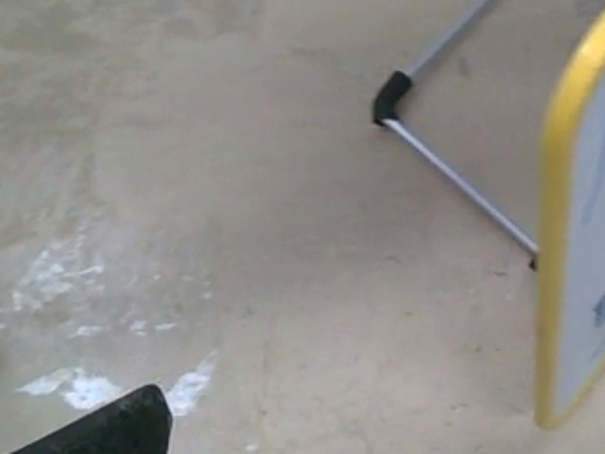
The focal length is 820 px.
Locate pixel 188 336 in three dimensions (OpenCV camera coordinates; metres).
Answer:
(-0.044, 0.044, 0.344)

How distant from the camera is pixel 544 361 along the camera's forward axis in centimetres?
24.4

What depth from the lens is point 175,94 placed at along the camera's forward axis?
1.249 feet

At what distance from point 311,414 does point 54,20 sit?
0.209 meters

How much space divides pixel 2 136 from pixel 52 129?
0.020 metres

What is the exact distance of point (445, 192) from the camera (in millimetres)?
364

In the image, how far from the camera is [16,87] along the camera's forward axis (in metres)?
0.382

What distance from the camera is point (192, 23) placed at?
0.393 m

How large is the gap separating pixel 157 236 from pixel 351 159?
0.088 meters

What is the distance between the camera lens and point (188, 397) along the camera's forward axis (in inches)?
13.21

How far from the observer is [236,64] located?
38.6cm

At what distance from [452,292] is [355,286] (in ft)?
0.138

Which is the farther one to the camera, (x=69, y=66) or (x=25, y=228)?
(x=69, y=66)

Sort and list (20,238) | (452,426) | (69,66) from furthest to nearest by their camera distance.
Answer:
(69,66) → (20,238) → (452,426)

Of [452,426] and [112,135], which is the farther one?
[112,135]

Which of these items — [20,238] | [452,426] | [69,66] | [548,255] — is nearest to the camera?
[548,255]

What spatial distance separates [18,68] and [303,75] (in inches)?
4.79

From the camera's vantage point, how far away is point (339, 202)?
363mm

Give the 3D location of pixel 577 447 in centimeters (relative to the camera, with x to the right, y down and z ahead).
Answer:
(11.4, 9.2, 32.5)

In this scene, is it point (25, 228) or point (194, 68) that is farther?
point (194, 68)

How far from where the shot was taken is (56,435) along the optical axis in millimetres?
115

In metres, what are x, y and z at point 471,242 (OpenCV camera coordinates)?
(0.075, 0.007, 0.356)

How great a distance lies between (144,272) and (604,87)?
0.240m
